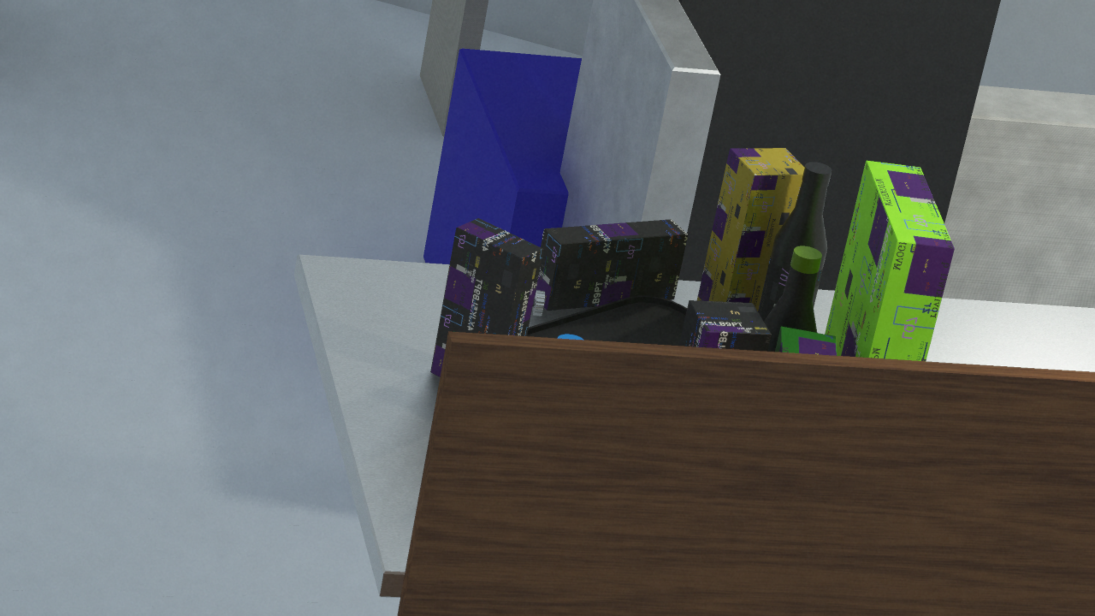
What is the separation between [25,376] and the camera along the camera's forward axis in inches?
202.84

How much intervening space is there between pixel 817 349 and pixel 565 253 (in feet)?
1.372

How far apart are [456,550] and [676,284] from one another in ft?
2.831

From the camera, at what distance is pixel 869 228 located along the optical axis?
349.5 centimetres

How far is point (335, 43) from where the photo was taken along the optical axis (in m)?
6.542

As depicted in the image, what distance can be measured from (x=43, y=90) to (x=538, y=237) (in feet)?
4.413

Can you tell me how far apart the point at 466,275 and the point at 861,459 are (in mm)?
602

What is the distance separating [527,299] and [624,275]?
0.301 meters

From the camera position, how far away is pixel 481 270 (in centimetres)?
349.4

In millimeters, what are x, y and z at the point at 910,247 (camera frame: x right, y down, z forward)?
(370, -61, 3379)

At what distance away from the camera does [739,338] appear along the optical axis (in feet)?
11.054

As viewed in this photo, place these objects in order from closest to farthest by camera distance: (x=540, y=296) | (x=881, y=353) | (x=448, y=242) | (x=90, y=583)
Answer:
(x=881, y=353), (x=540, y=296), (x=90, y=583), (x=448, y=242)

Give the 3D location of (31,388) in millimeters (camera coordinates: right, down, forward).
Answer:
(-797, 125, 5122)

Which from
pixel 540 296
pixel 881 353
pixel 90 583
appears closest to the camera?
pixel 881 353

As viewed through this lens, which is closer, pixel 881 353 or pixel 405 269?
pixel 881 353

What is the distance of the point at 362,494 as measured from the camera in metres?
3.327

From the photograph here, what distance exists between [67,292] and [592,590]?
2.498 metres

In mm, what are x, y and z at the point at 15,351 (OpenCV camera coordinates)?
(-836, 68, 5219)

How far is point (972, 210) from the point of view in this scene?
5557mm

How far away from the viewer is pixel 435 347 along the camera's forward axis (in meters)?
3.561

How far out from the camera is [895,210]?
3.440 metres

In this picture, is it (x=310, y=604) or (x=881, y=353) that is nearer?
(x=881, y=353)
